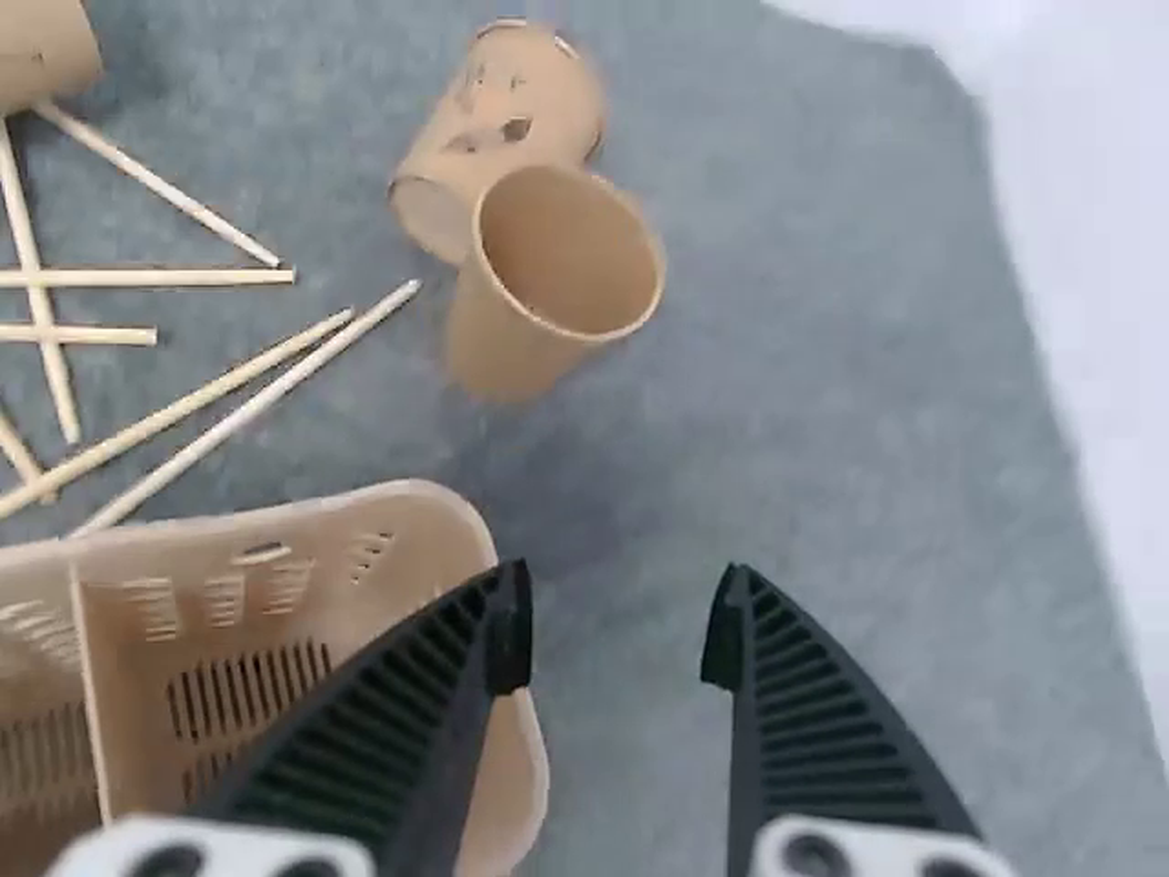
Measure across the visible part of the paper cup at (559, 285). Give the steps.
True size ≈ 9.0 cm
Endpoints: (532, 397), (588, 173)
Apparent size = √((588 - 532)² + (397 - 173)²) = 231 px
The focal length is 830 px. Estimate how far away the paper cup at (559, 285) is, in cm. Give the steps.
Depth = focal length × true size / apparent size = 830 × 9.0 / 231 = 32.3 cm
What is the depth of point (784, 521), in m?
0.380
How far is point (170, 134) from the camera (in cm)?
32.9
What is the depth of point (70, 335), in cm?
29.1
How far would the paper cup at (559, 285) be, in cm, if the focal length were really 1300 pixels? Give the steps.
Depth = focal length × true size / apparent size = 1300 × 9.0 / 231 = 50.6 cm
